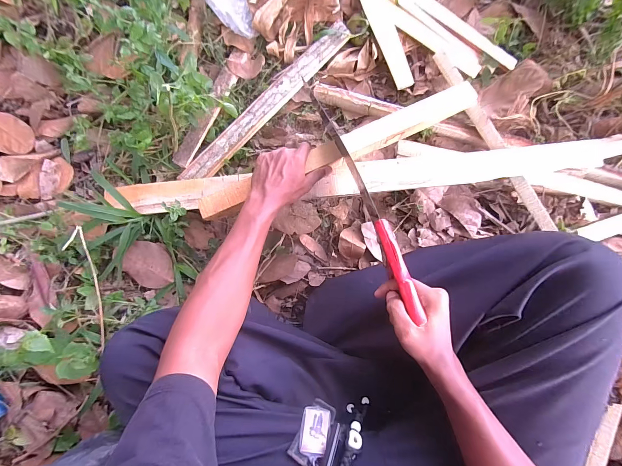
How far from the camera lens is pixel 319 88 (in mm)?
603

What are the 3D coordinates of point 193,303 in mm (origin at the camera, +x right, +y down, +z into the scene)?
(-139, 84, 342)

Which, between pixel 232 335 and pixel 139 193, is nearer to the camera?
pixel 232 335

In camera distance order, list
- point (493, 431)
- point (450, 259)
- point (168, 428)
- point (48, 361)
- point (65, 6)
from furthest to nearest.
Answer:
point (65, 6), point (48, 361), point (450, 259), point (493, 431), point (168, 428)

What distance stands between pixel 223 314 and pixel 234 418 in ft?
0.431

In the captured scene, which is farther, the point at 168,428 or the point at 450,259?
the point at 450,259

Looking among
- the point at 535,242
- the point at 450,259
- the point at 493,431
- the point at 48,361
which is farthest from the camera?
the point at 48,361

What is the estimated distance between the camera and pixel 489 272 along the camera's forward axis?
14.66 inches

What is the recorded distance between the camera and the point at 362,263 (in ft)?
1.862

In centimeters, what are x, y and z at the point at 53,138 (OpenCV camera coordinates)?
(-50.5, -18.5, 56.6)

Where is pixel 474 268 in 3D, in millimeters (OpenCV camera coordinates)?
(219, 48, 388)

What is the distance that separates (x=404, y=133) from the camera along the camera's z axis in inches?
20.57

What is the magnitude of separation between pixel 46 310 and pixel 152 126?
376mm

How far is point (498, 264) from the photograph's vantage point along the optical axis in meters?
0.370

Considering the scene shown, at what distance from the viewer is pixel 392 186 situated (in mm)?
517

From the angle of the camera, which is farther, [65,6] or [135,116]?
[65,6]

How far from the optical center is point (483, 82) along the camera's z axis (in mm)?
597

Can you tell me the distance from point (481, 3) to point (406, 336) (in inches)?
28.47

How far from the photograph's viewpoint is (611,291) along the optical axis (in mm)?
303

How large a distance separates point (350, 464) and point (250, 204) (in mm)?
372

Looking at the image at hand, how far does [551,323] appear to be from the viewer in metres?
0.323

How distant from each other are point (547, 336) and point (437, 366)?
0.411 ft

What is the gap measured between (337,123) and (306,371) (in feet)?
1.567
